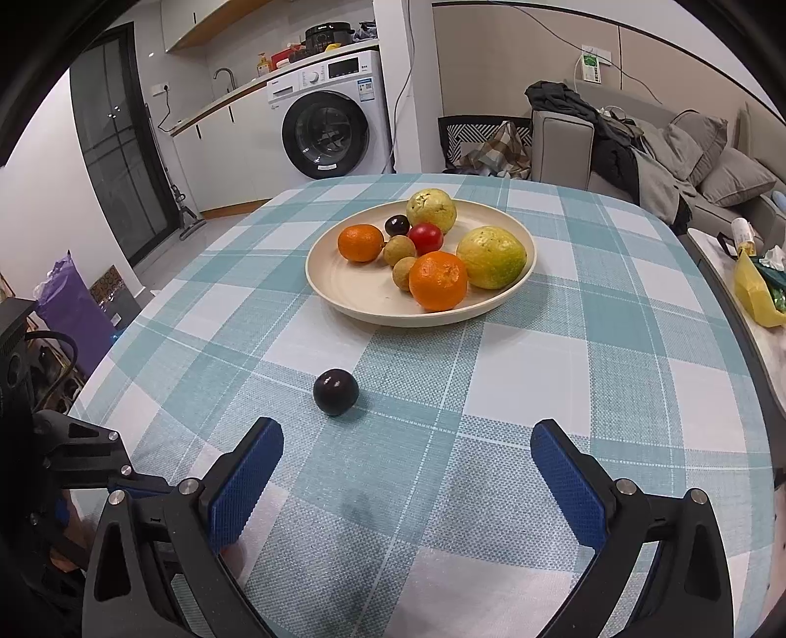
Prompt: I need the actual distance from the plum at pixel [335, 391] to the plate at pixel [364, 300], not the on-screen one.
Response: 9.8 centimetres

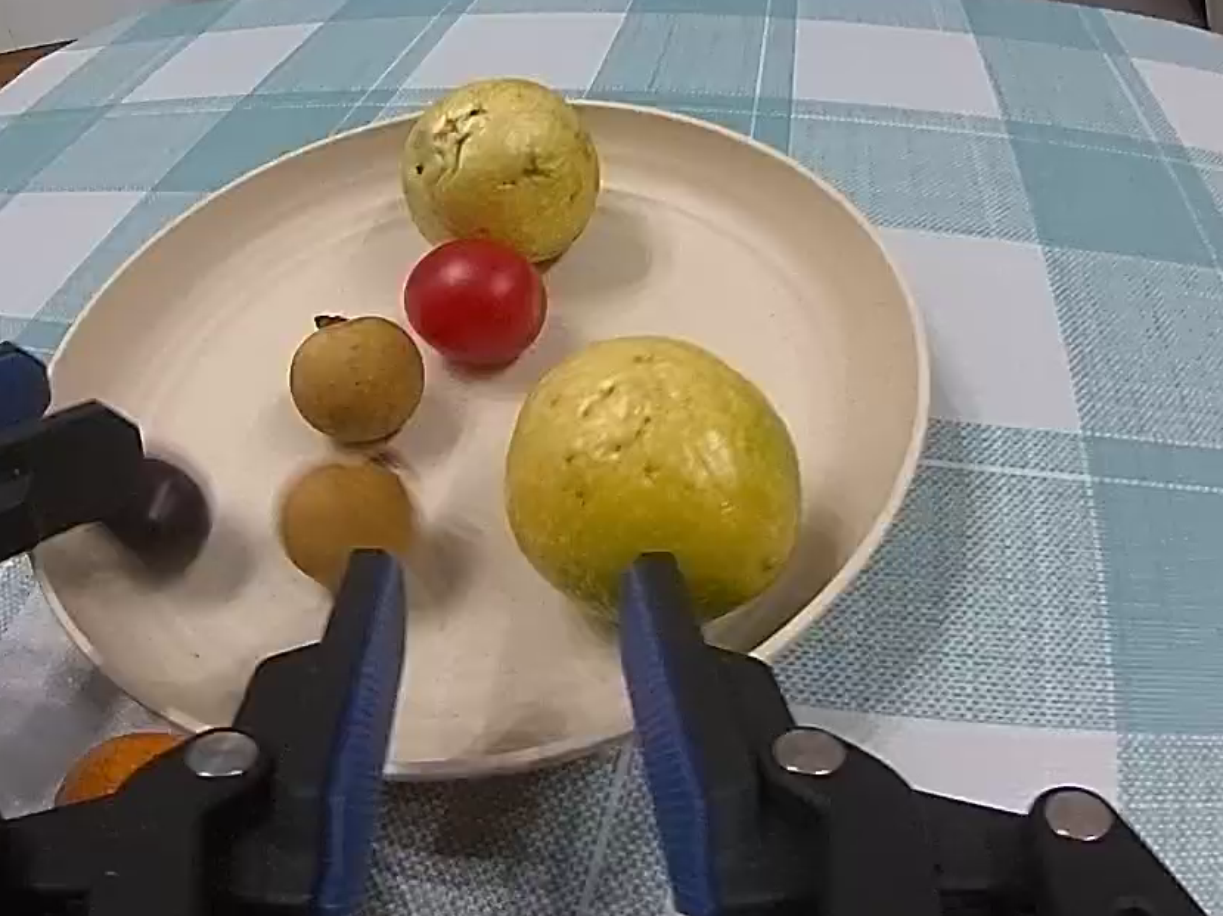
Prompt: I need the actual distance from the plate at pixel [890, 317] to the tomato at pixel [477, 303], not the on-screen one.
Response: 9.0 centimetres

